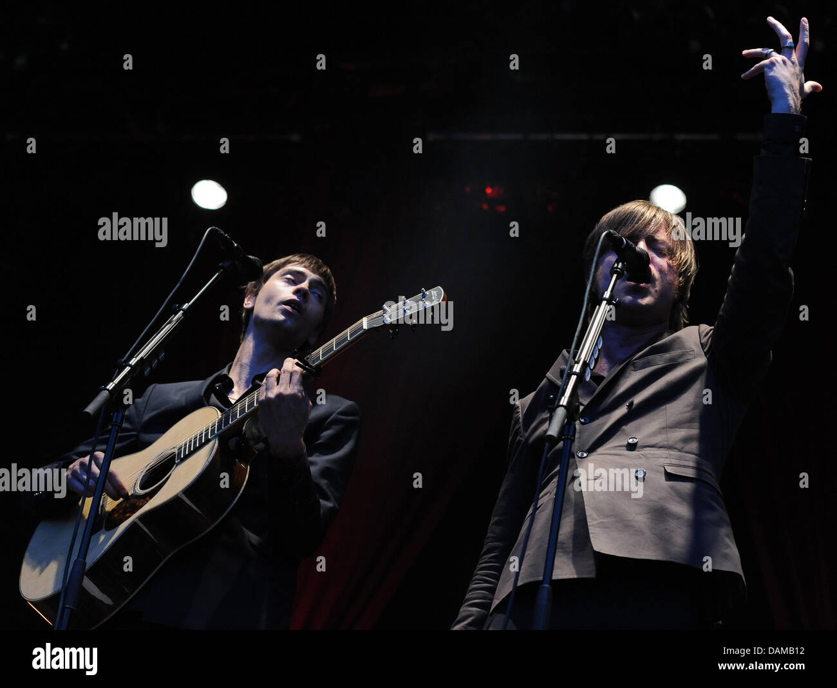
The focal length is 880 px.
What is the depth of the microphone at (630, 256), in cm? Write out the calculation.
Edge pixels: (605, 232), (648, 282)
Physical size parallel to the image plane ≈ 18.8 cm
Apparent size = sqrt((648 - 605)^2 + (282 - 232)^2) = 66 px
Distance = focal length * physical size / apparent size = 880 * 18.8 / 66 = 250.7 cm
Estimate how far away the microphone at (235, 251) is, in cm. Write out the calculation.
Edge pixels: (208, 229), (260, 275)
Physical size parallel to the image plane ≈ 25.0 cm
Apparent size = sqrt((260 - 208)^2 + (275 - 229)^2) = 69 px
Distance = focal length * physical size / apparent size = 880 * 25.0 / 69 = 318.8 cm
